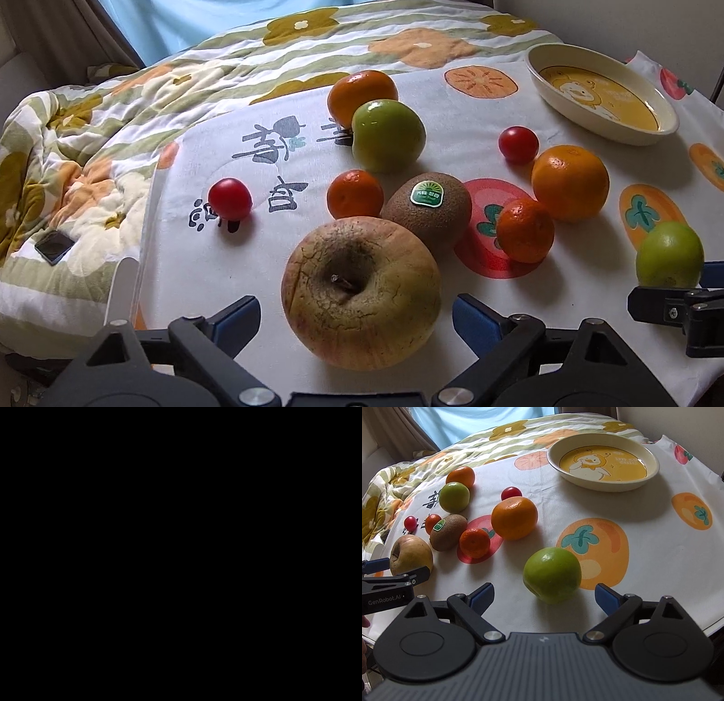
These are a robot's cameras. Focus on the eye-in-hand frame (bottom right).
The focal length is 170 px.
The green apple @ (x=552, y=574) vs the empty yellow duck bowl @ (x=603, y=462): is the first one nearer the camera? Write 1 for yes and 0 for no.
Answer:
1
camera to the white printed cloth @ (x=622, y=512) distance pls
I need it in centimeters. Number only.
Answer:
22.0
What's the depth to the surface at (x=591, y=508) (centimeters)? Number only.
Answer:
23.3
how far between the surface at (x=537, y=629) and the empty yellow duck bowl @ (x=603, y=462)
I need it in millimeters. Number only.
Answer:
297
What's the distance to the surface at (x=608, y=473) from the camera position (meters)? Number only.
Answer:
0.259
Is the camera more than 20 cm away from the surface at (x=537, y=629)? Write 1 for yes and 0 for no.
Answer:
0
